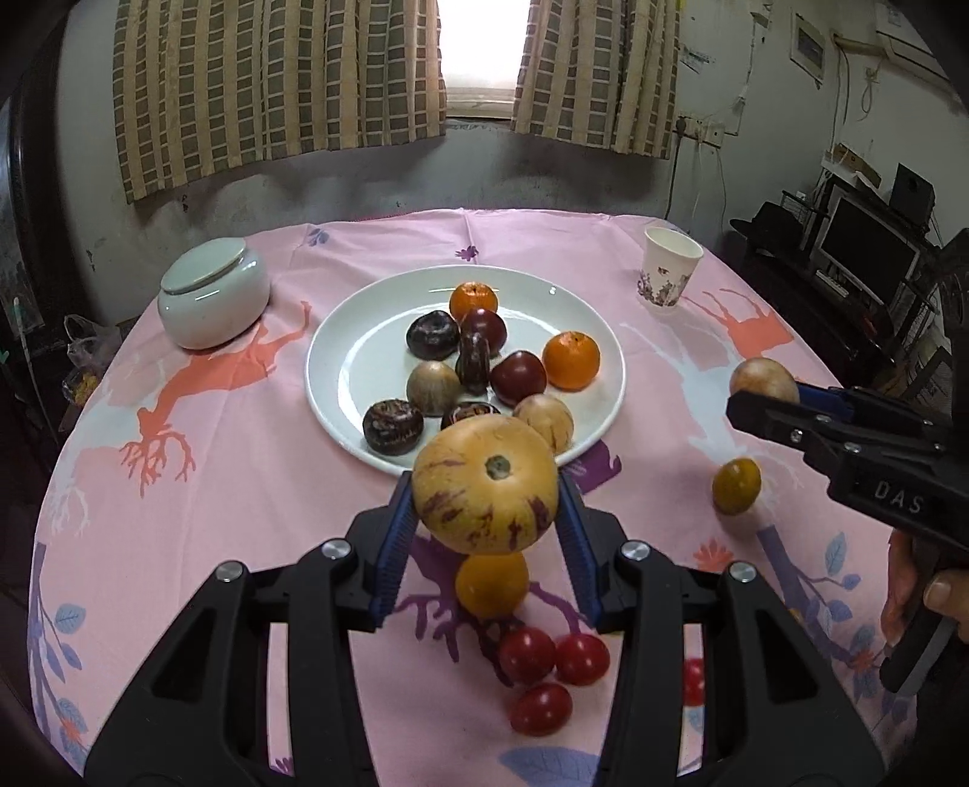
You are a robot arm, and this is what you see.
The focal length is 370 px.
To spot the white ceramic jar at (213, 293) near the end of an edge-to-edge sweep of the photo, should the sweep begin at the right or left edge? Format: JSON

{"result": "right"}

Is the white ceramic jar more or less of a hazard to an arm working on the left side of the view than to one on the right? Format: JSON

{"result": "more"}

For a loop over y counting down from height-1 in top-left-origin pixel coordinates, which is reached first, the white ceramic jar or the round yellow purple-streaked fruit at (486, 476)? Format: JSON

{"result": "the round yellow purple-streaked fruit"}

